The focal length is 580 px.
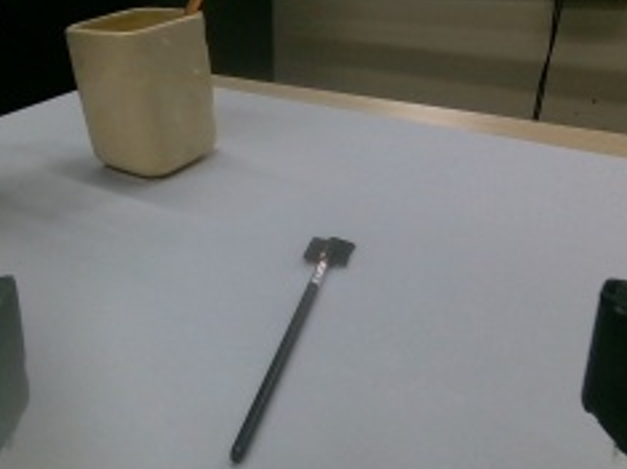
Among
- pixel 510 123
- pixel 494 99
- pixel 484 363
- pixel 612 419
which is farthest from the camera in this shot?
pixel 494 99

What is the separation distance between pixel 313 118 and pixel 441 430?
1.188 ft

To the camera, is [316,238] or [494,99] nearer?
[316,238]

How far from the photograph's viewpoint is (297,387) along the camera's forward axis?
24.8 cm

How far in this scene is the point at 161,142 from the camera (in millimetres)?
423

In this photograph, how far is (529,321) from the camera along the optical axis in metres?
0.281

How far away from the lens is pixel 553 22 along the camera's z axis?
4.619ft

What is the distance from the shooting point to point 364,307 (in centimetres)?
29.4

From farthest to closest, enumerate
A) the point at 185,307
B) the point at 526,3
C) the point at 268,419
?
the point at 526,3 > the point at 185,307 > the point at 268,419

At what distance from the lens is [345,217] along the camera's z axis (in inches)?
14.73

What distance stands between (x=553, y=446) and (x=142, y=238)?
0.254 meters

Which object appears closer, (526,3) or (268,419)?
(268,419)

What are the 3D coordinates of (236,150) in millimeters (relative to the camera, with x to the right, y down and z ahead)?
(-65, -69, 479)

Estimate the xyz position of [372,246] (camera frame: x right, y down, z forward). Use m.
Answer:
(0.033, 0.007, 0.344)

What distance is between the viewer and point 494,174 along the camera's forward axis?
419 mm

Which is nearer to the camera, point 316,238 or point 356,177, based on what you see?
point 316,238

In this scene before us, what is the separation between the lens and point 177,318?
11.44 inches

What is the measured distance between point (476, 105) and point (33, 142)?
1282mm

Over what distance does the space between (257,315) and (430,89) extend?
1441 millimetres

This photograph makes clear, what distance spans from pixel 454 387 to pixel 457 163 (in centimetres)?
22.8

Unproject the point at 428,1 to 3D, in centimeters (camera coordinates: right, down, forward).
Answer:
(28.4, -58.8, 152.5)

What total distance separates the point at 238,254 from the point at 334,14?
57.87 inches

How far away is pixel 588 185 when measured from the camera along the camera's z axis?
397 mm
